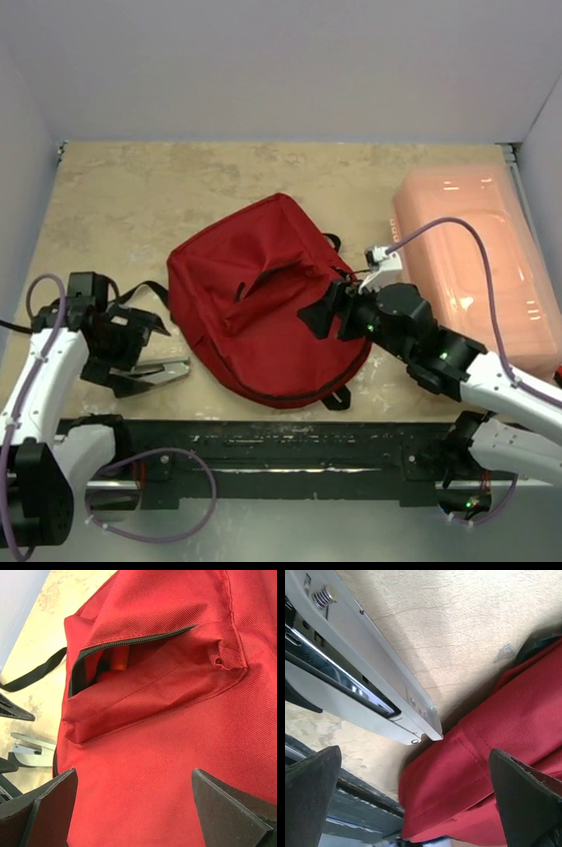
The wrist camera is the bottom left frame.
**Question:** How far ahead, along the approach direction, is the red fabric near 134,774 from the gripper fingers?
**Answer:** 2.5 inches.

